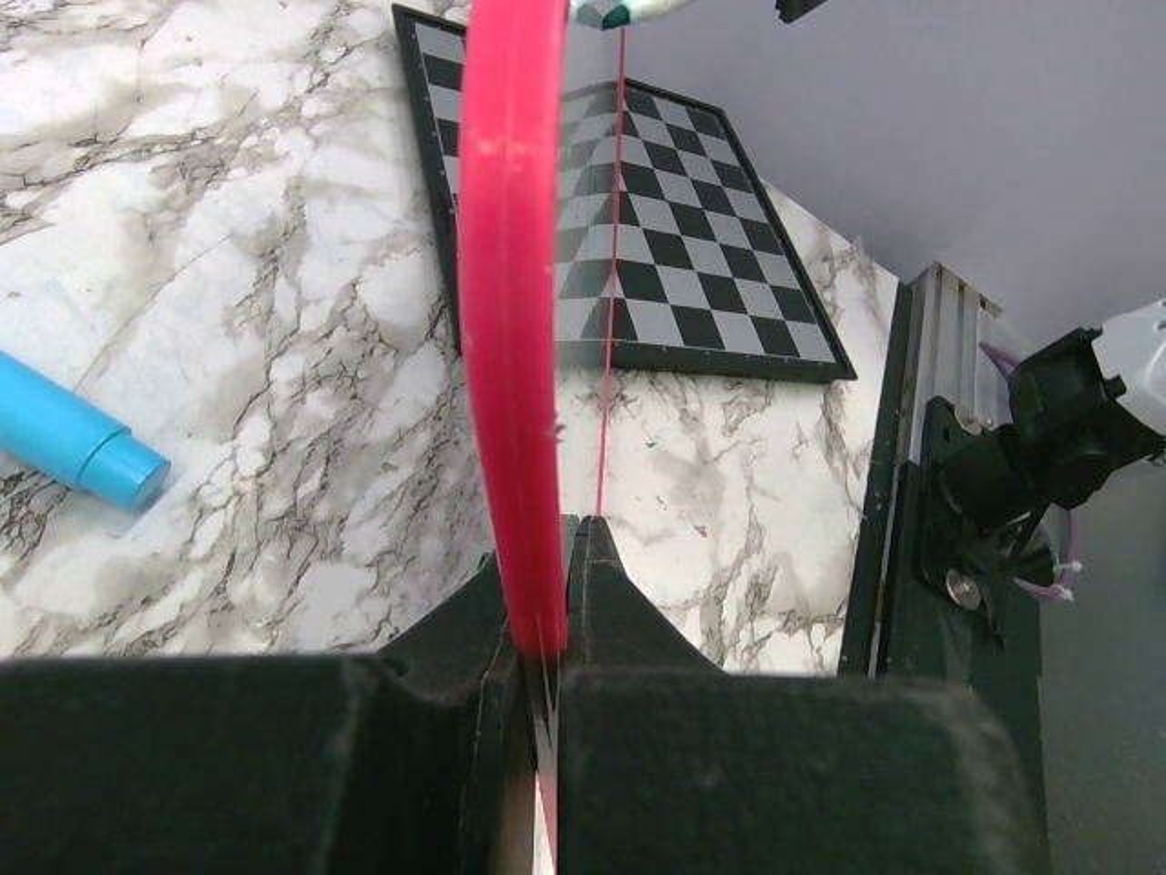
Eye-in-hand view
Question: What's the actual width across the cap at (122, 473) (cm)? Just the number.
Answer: 2.8

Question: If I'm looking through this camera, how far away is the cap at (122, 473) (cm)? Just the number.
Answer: 27.6

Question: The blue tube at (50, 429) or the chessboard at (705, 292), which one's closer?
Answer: blue tube

